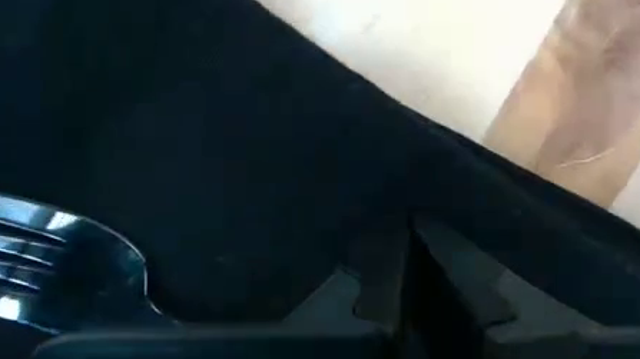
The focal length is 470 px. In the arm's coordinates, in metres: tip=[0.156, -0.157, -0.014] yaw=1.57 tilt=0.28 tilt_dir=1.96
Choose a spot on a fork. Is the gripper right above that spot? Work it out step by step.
Fork: at (19, 249)
Where the gripper would land: (403, 223)
Error right in the picture ≈ -0.083 m
Error up in the picture ≈ 0.002 m
Picture right, in the arm's axes = (cos(yaw), sin(yaw)) = (cos(1.57), sin(1.57)) = (0.001, 1.000)
Picture up, in the arm's axes = (-sin(yaw), cos(yaw)) = (-1.000, 0.001)
Move = error right * picture right + error up * picture up = -0.083 * (0.001, 1.000) + 0.002 * (-1.000, 0.001) = (-0.002, -0.083) m
Goal = tip + move = (0.156, -0.157) + (-0.002, -0.083) = (0.154, -0.240) m
Distance to move = sqrt((-0.002)^2 + (-0.083)^2) = 0.083 m
Lined up (within 0.02 m)? 0.083 >= 0.02, so no
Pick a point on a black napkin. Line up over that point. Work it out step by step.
Black napkin: at (119, 129)
Where the gripper would land: (403, 223)
Error right in the picture ≈ -0.061 m
Error up in the picture ≈ 0.026 m
Picture right, in the arm's axes = (cos(yaw), sin(yaw)) = (cos(1.57), sin(1.57)) = (0.001, 1.000)
Picture up, in the arm's axes = (-sin(yaw), cos(yaw)) = (-1.000, 0.001)
Move = error right * picture right + error up * picture up = -0.061 * (0.001, 1.000) + 0.026 * (-1.000, 0.001) = (-0.026, -0.061) m
Goal = tip + move = (0.156, -0.157) + (-0.026, -0.061) = (0.130, -0.218) m
Distance to move = sqrt((-0.026)^2 + (-0.061)^2) = 0.066 m
Lined up before the move (within 0.02 m)? 0.066 >= 0.02, so no
